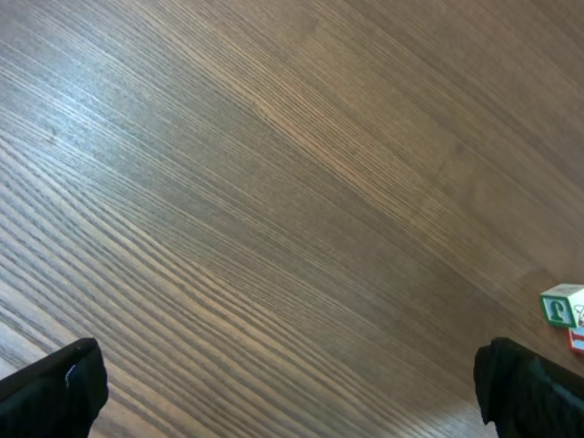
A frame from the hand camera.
Query: depth of pixel x=478, y=331
In cm, please.
Result: 34.5 cm
Query: depth of pixel x=348, y=265
In cm, please.
Result: 31.8 cm
Query: depth of pixel x=303, y=393
In cm, please.
Result: 29.7 cm
Query: depth of pixel x=200, y=223
In cm, please.
Result: 28.9 cm
Query: depth of pixel x=511, y=205
In cm, please.
Result: 36.9 cm
